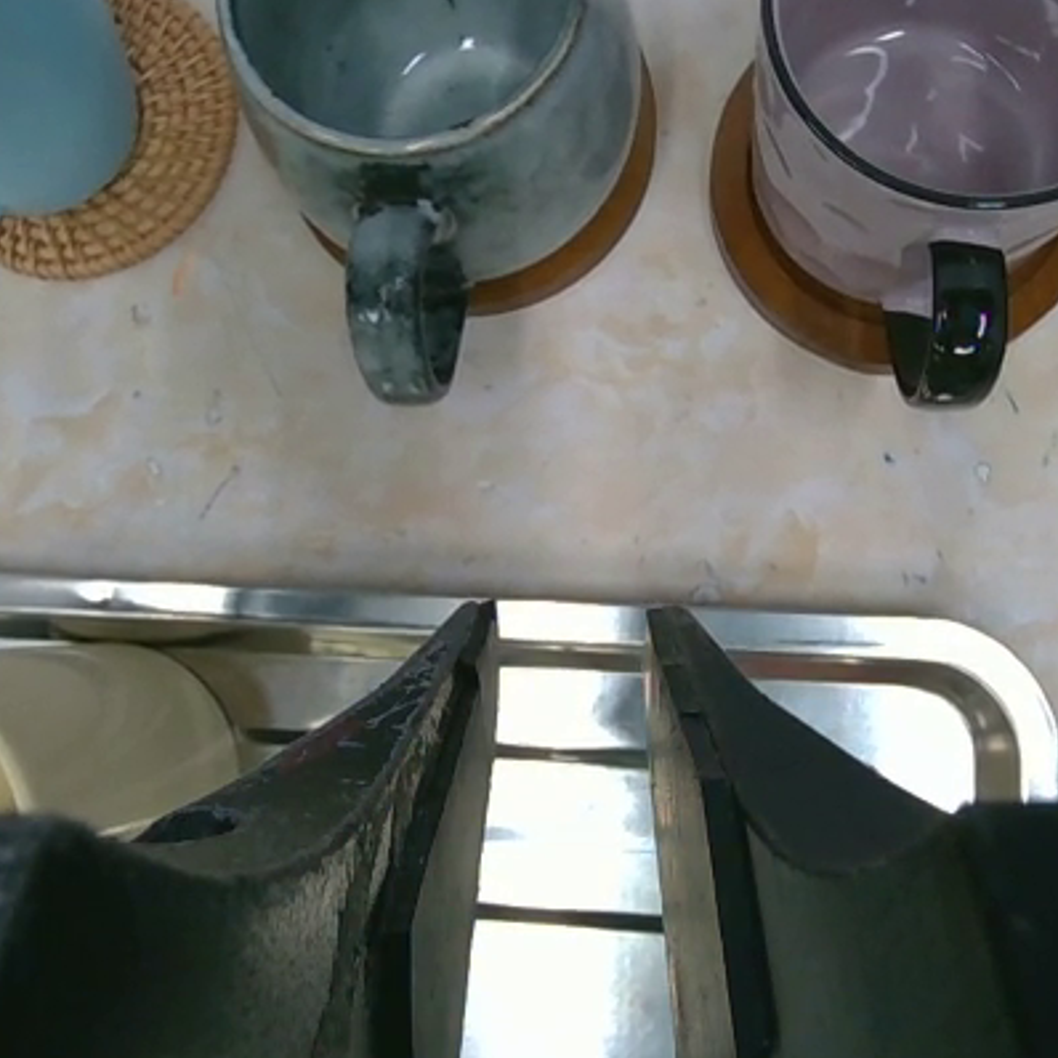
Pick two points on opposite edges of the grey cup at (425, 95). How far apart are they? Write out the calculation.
Physical size ≈ 8.6 cm
Opposite edges: (274, 164), (625, 6)
Apparent size = √((625 - 274)² + (164 - 6)²) = 385 px
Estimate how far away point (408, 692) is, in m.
0.107
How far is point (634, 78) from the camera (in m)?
0.252
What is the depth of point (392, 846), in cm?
7.3
